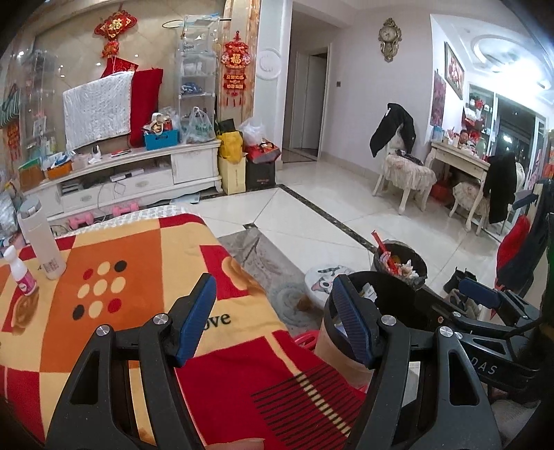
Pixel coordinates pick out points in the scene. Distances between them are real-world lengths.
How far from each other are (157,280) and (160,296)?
3.9 centimetres

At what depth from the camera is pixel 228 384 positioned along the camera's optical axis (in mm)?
194

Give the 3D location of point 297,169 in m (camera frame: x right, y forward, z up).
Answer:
(0.311, 2.783, 0.768)

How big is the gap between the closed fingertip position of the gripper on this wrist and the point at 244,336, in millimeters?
174

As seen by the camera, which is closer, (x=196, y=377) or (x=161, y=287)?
(x=196, y=377)

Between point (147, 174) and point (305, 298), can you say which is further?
point (147, 174)

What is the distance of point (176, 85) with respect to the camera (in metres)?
1.43

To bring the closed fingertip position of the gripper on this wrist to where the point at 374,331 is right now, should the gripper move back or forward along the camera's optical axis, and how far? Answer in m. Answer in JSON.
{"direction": "back", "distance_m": 0.059}

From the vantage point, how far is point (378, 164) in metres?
2.52

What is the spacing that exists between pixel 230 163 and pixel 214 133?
297 mm

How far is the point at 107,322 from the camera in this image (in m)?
0.23

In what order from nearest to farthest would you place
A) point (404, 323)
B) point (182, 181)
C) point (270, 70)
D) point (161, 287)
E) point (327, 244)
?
point (161, 287)
point (404, 323)
point (327, 244)
point (182, 181)
point (270, 70)

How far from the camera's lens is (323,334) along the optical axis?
1.110 ft

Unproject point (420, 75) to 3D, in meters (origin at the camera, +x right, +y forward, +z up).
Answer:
(1.683, 1.550, 1.746)

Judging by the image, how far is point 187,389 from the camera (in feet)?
0.59

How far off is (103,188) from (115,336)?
1851mm

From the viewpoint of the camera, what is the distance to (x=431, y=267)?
1.17 m

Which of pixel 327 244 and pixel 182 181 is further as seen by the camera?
pixel 182 181

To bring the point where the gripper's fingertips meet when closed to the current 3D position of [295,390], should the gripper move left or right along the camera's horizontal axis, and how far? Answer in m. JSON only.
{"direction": "right", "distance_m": 0.025}

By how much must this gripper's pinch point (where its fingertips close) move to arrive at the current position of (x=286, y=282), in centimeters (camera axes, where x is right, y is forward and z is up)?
(6.0, 89.1, -23.9)

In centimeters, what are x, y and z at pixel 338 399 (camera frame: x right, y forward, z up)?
(7.5, 18.2, -20.5)

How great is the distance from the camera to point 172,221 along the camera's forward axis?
491mm

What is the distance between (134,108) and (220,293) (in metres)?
1.97

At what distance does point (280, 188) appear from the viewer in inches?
83.36

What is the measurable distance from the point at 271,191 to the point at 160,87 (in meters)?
1.52

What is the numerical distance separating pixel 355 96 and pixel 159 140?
2.62 m

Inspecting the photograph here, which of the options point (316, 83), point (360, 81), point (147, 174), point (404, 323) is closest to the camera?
point (404, 323)
